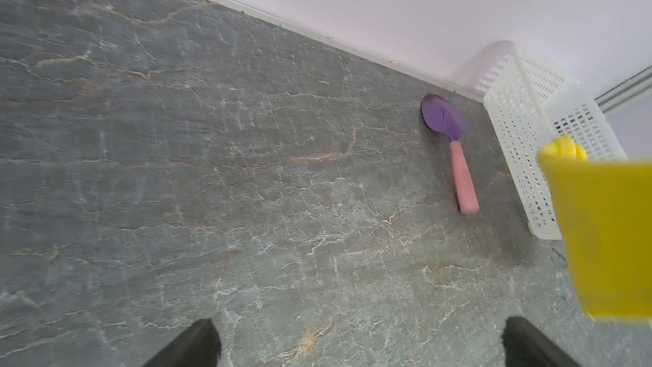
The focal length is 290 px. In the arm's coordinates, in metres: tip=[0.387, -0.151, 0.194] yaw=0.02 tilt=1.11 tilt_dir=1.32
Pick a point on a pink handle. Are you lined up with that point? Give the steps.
Pink handle: at (468, 204)
Going straight down, the gripper lands at: (244, 357)
Error right in the image ~ 0.265 m
Error up in the image ~ 0.175 m
Image right, in the arm's axes = (cos(yaw), sin(yaw)) = (cos(0.02), sin(0.02)) = (1.000, 0.020)
Image up, in the arm's axes = (-sin(yaw), cos(yaw)) = (-0.020, 1.000)
Move = error right * image right + error up * image up = 0.265 * (1.000, 0.020) + 0.175 * (-0.020, 1.000) = (0.262, 0.180) m
Goal = tip + move = (0.387, -0.151) + (0.262, 0.180) = (0.649, 0.029) m
Distance to move = sqrt(0.262**2 + 0.180**2) = 0.318 m
Lined up (within 0.02 m)? 0.318 >= 0.02, so no
